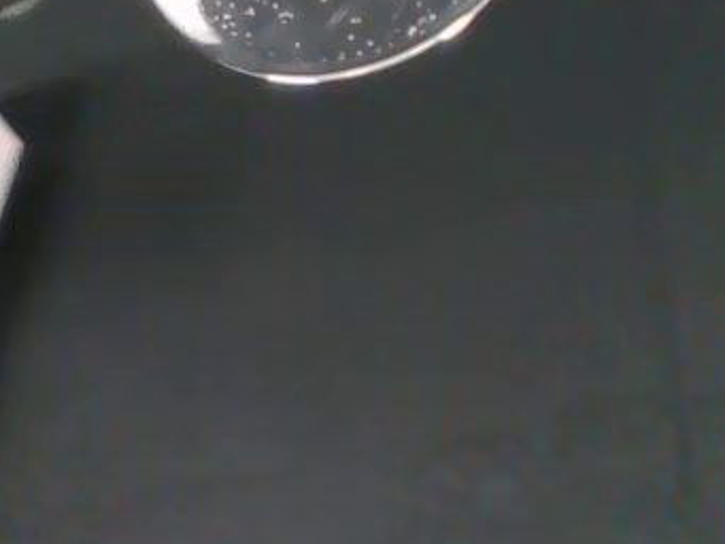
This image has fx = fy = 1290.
<question>Please report the distance between the lens and the point at (x=171, y=504). Give it in inches.</question>
<answer>15.9</answer>
<question>How far apart are the point at (x=709, y=462) and the point at (x=171, y=504) in real space, point to point (inches)?</question>
<answer>6.3</answer>
<question>What's the camera's distance to the point at (x=324, y=515) (inches)?</question>
<answer>15.0</answer>
<question>From where the camera stands, is the point at (x=470, y=409) or the point at (x=526, y=141) closer?</question>
<answer>point at (x=470, y=409)</answer>
<question>distance from camera to the point at (x=494, y=409) (inches)?</question>
<answer>15.1</answer>
<question>Based on this photo, what's the distance between the point at (x=494, y=409) and the point at (x=526, y=141) (inches)?</question>
<answer>4.3</answer>
<question>i need the depth for the point at (x=709, y=462)
Give it in inches.</question>
<answer>13.8</answer>
